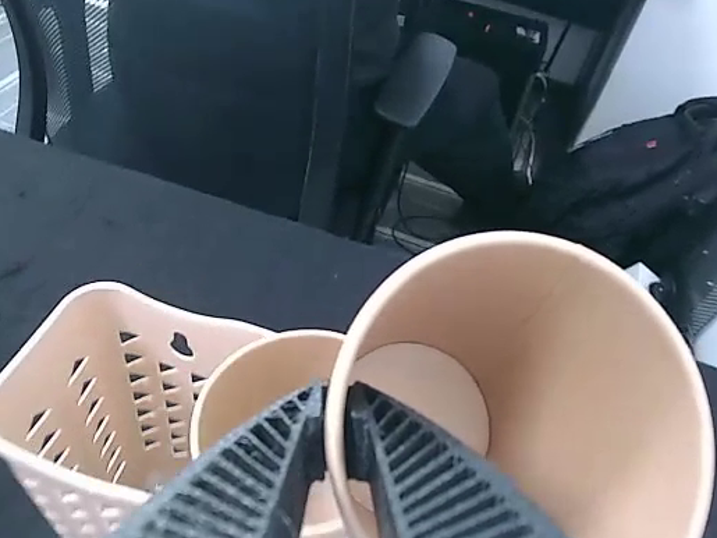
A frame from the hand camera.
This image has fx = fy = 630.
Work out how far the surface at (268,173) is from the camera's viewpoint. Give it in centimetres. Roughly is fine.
76 cm
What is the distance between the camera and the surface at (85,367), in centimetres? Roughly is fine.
28 cm
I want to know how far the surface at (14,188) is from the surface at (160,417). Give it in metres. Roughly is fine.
0.25 m
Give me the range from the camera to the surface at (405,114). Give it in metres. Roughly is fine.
0.69 m
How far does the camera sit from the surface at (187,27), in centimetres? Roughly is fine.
67 cm
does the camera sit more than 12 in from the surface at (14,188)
Yep
